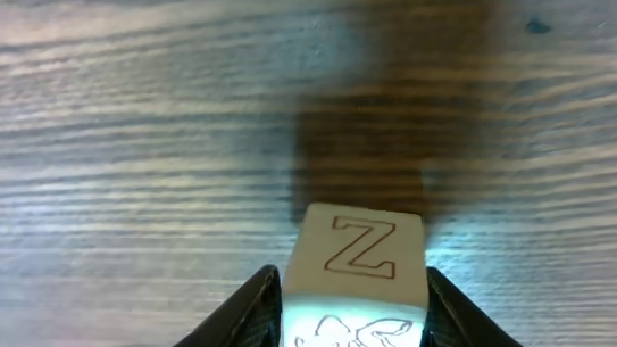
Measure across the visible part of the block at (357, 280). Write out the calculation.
Physical span: about 3.1 cm
Opposite edges: (284, 280), (426, 280)
Apparent span = 426 - 284 = 142 px
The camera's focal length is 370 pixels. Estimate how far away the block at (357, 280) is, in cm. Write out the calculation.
Depth = focal length * physical span / apparent span = 370 * 3.1 / 142 = 8.1 cm
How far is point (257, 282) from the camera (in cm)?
8.1
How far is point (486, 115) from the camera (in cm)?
8.6
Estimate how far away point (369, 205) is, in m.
0.10
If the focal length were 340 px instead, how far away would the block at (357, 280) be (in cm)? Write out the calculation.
Depth = focal length * physical span / apparent span = 340 * 3.1 / 142 = 7.4 cm
